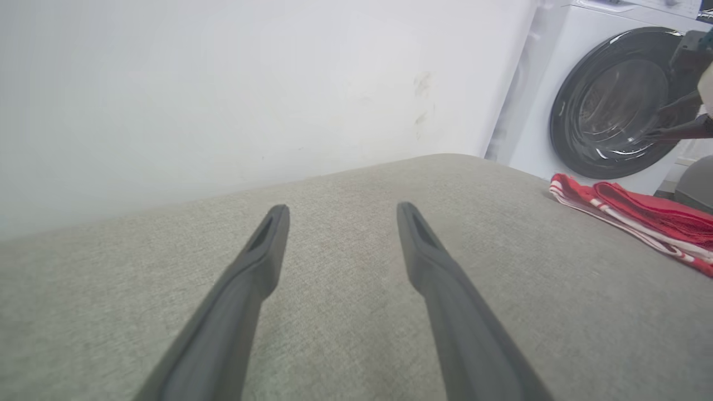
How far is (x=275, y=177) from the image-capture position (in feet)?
1.685

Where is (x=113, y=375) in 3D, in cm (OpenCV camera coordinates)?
(-11.3, 8.7, 11.8)

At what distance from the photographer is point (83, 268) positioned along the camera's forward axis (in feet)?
0.589

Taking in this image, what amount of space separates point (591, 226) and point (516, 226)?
106 mm

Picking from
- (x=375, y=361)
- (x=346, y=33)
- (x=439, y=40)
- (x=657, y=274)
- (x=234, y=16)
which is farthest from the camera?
(x=439, y=40)

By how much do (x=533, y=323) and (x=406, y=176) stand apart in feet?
0.840

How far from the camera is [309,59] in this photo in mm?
471

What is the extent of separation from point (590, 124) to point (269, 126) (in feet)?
2.996

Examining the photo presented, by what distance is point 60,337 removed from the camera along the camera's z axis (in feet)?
0.428

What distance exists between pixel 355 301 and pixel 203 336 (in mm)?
126

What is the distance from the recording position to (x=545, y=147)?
85.4 cm

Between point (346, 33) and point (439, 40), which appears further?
point (439, 40)

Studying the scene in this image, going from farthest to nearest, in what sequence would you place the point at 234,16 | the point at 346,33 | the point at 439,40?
the point at 439,40 → the point at 346,33 → the point at 234,16

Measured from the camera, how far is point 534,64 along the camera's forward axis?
2.560 feet

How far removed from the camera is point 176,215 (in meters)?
0.256

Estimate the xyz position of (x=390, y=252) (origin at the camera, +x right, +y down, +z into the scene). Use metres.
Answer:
(0.028, 0.052, 0.226)

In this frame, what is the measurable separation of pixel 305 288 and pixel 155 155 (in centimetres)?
33.2

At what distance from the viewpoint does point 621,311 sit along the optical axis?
7.75 inches

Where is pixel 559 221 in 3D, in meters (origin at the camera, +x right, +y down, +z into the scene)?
(0.239, 0.038, 0.316)

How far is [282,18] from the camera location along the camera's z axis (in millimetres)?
417

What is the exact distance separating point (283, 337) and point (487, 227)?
227 millimetres

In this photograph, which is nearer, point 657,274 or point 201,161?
point 657,274

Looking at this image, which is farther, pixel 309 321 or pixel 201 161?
pixel 201 161
